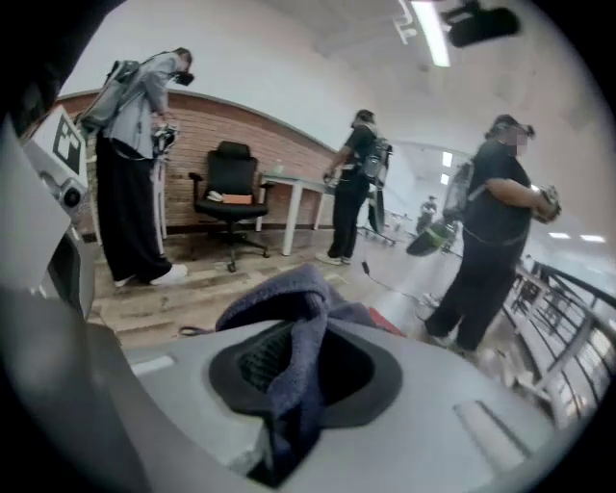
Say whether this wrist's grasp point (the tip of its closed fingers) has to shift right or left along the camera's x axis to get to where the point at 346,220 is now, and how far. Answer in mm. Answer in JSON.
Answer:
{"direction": "right", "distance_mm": 359}

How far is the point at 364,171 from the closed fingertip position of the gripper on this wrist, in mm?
1329

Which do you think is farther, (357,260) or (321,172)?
(321,172)

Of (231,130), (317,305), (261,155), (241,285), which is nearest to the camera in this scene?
(317,305)

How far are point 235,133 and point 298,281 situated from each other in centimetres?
192.4

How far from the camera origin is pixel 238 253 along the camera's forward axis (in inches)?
50.07

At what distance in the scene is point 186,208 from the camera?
1.267 metres

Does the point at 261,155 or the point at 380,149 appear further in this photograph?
the point at 261,155

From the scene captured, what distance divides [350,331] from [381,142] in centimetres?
143.5

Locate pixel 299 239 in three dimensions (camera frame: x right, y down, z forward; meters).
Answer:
(-0.140, -0.088, 2.048)

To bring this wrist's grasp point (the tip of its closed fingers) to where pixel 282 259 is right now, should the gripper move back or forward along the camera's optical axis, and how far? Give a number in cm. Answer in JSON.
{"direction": "forward", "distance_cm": 128.7}

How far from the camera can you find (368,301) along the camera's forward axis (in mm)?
1062

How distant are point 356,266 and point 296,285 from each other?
5.422 feet

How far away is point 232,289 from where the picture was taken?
2.809 feet

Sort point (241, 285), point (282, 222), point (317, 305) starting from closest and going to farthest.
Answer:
point (317, 305) < point (241, 285) < point (282, 222)

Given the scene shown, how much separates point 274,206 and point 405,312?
6.521ft

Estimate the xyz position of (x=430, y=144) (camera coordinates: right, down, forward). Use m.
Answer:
(2.243, -1.867, 1.905)

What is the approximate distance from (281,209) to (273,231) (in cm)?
36.0

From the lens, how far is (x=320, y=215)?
2.661 meters

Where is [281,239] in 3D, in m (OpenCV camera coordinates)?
(-0.368, -0.081, 1.878)

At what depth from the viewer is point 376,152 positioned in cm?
104.7

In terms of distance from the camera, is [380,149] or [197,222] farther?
[197,222]

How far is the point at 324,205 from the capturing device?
2697mm

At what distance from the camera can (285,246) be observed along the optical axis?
4.754 feet

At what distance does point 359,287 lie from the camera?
4.046 ft

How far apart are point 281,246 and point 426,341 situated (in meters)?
1.618

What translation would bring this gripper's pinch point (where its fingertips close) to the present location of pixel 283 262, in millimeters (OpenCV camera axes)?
(-239, 106, 1239)
